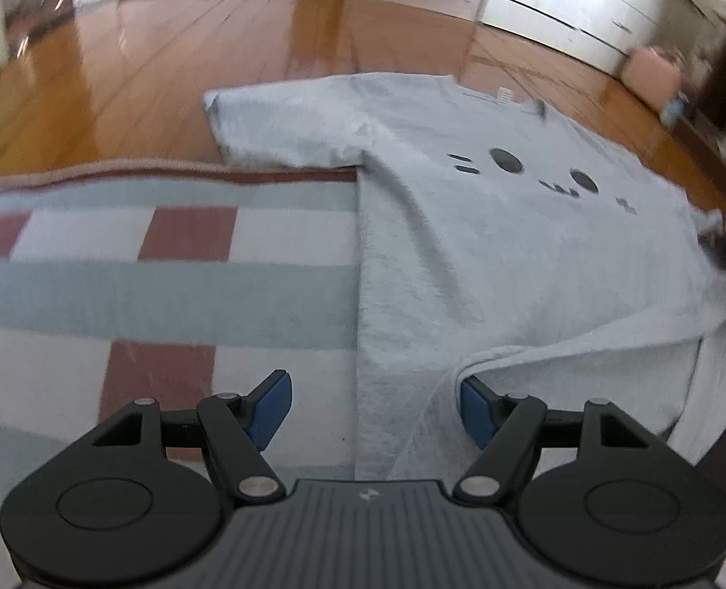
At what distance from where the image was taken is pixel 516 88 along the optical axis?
24.18 inches

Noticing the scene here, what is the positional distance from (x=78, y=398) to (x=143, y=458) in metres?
0.17

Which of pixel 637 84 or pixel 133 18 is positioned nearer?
pixel 133 18

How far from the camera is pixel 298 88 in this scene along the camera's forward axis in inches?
16.31

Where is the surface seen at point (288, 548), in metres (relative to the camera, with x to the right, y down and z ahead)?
(-0.011, 0.037, 0.045)

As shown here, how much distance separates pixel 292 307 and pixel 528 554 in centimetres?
21.0

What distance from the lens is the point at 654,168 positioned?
0.57m

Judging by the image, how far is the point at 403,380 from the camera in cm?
21.0

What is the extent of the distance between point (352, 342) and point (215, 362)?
8.4cm

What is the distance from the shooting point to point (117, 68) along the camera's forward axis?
449 millimetres

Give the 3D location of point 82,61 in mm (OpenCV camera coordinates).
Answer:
(-553, -456, 474)

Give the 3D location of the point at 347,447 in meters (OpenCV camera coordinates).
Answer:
(-0.008, 0.082, 0.191)

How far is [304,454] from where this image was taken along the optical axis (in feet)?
0.61

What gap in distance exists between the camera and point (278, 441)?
18.6 cm

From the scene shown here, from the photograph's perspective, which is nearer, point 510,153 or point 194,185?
point 194,185

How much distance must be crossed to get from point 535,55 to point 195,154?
1054 mm

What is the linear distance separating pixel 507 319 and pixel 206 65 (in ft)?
1.78

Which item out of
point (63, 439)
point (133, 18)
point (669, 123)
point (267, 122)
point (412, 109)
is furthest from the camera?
point (669, 123)

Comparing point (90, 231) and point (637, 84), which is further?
point (637, 84)

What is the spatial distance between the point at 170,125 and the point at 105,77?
0.868 feet

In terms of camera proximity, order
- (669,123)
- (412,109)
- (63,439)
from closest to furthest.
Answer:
(63,439)
(412,109)
(669,123)

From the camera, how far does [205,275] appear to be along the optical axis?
240 millimetres

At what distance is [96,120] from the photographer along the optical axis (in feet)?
1.15
